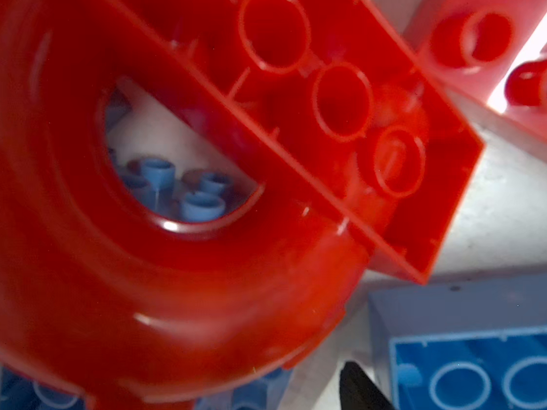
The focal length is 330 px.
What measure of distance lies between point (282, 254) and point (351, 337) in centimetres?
5.6

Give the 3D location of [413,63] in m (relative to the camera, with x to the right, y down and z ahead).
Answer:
(0.026, -0.025, 0.064)

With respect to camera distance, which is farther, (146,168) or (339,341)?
(339,341)

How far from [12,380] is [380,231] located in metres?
0.105

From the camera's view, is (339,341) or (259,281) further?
(339,341)

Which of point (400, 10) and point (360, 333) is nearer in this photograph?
point (400, 10)

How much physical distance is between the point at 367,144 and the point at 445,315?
0.045 m

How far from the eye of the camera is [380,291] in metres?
0.095

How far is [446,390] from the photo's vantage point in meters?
0.085

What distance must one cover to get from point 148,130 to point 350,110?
5.5 centimetres

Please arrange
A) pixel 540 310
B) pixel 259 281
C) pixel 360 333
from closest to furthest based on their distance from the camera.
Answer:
pixel 259 281 → pixel 540 310 → pixel 360 333

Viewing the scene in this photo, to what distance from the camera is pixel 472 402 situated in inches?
3.24

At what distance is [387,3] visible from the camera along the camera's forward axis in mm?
78

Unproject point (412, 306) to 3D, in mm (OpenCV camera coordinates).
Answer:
(34, 24, 86)

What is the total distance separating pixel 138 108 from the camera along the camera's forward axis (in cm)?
8.5

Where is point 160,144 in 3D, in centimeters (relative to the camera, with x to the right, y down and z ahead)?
(-3.2, -1.6, 8.8)

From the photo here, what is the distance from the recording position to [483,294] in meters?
0.086

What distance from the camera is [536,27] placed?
6.4 centimetres

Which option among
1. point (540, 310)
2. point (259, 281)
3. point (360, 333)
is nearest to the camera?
point (259, 281)

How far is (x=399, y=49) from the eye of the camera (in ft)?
0.206

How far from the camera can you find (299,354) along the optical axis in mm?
64

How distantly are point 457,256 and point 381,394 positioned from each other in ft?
0.131

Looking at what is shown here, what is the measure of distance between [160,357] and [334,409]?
8.2 centimetres
